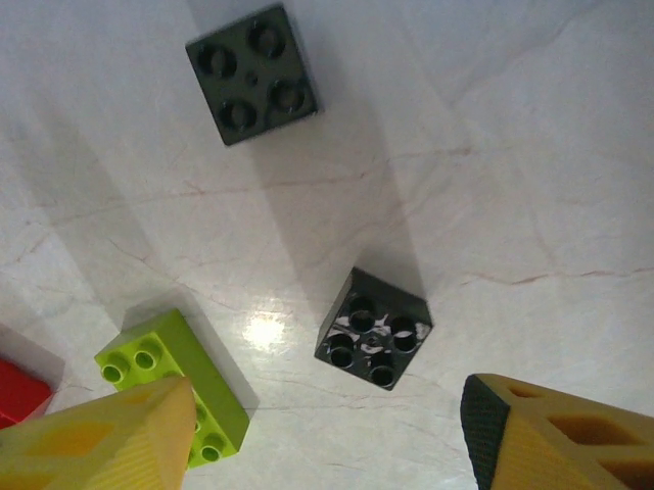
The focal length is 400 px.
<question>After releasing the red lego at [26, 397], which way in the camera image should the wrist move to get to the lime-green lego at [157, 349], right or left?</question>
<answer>right</answer>
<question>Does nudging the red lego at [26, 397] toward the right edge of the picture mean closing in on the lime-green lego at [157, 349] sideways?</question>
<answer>yes</answer>
